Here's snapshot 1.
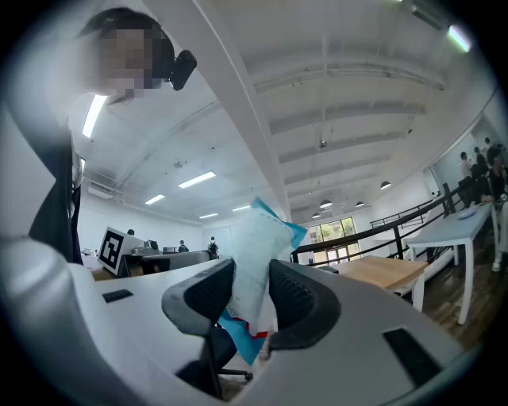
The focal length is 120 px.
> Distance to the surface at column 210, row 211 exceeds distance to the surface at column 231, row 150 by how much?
Approx. 3.96 metres.
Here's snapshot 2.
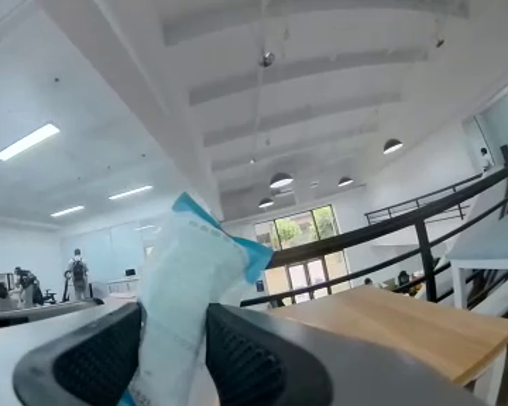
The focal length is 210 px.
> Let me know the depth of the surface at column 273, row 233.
Approx. 9.04 metres.
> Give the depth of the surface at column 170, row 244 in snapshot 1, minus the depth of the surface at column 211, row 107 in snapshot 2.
1.45 metres.
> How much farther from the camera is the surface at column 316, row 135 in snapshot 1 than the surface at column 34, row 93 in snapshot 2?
1.37 metres.
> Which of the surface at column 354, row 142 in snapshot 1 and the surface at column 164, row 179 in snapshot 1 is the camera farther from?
The surface at column 164, row 179 in snapshot 1.
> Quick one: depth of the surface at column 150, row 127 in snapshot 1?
Approx. 1.98 metres.
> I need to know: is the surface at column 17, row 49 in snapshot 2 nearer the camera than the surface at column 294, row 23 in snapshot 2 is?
Yes.
